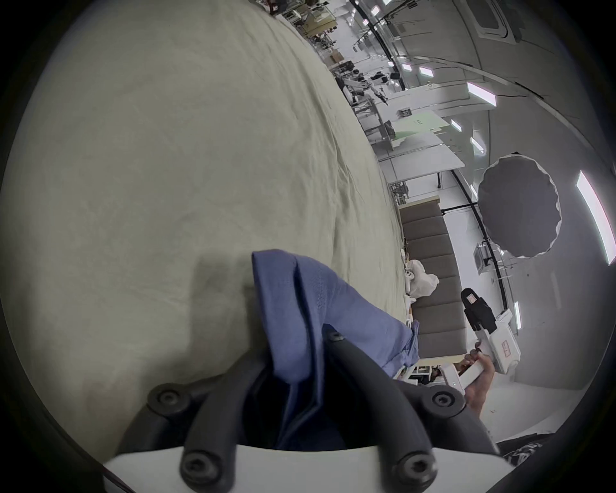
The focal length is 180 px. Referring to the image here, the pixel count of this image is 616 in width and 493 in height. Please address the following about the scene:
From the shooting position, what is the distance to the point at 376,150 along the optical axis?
3.54m

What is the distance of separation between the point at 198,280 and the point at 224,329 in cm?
2.6

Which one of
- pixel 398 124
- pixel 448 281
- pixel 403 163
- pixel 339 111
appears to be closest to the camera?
pixel 339 111

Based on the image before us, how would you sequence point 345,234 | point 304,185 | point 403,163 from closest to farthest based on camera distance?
point 304,185, point 345,234, point 403,163

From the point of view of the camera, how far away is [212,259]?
0.08m

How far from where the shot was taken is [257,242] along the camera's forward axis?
0.10m

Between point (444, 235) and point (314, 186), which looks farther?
point (444, 235)

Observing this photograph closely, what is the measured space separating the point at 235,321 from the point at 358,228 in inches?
10.10

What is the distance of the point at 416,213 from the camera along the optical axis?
120.2 centimetres

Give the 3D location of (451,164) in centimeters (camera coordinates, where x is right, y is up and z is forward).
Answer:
(227.4, 131.3, 210.9)

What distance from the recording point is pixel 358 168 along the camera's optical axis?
41.4 cm

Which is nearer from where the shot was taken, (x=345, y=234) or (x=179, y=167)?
(x=179, y=167)

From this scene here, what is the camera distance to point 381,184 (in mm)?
827

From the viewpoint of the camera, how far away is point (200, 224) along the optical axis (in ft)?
0.25

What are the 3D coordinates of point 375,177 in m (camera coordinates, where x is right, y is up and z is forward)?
(0.282, 0.290, 0.697)

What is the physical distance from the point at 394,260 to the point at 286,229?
0.59 meters

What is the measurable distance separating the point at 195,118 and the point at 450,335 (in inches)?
46.89

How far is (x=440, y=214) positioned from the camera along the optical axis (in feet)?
3.56

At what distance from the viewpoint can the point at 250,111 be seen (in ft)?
0.38

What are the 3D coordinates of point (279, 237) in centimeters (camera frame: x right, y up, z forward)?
(-2.0, 0.6, 12.3)

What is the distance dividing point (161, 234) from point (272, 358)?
0.07m

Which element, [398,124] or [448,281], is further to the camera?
[398,124]

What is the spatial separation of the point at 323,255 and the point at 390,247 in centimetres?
51.9
